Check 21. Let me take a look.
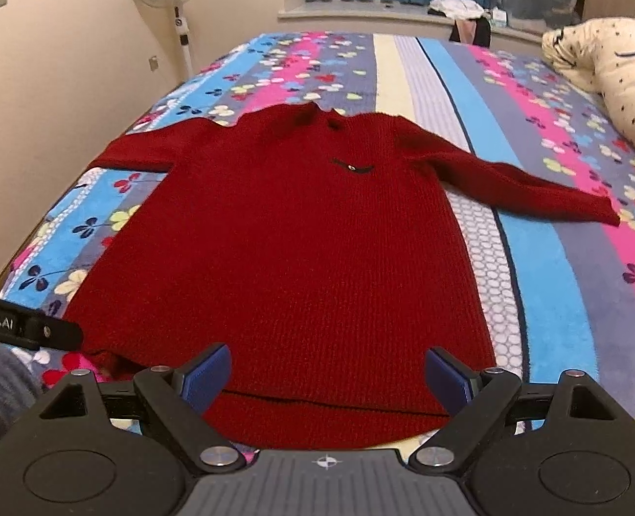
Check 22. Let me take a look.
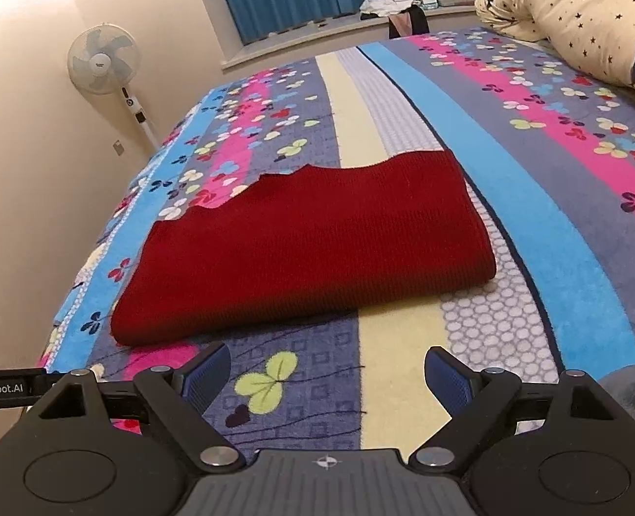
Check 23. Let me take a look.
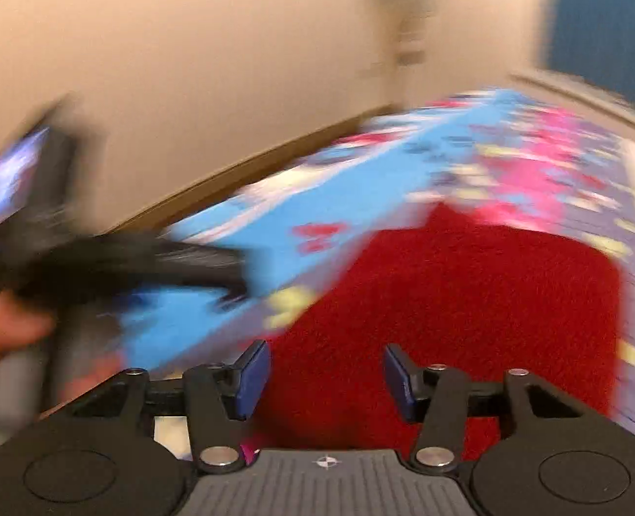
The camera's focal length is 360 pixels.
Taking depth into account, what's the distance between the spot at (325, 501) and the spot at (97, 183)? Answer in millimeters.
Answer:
Around 1264 millimeters, point to point.
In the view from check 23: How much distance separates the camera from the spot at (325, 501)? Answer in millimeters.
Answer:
46 millimeters or so.
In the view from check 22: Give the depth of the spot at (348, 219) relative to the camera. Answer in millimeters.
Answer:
About 488 millimeters.
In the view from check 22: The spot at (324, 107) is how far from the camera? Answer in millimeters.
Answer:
It's 963 millimeters away.
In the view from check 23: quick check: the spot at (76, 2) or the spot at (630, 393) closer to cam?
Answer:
The spot at (630, 393) sits closer.
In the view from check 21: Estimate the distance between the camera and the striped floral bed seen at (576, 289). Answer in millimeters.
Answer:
That's 409 millimeters.
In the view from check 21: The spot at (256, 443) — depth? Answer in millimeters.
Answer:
Depth: 305 millimeters.
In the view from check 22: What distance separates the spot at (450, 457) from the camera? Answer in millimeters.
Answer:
Estimated at 55 millimeters.
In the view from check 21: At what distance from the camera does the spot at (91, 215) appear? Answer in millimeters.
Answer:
554 millimeters.
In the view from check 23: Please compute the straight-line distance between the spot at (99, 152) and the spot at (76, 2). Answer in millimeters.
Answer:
About 506 millimeters, straight-line.
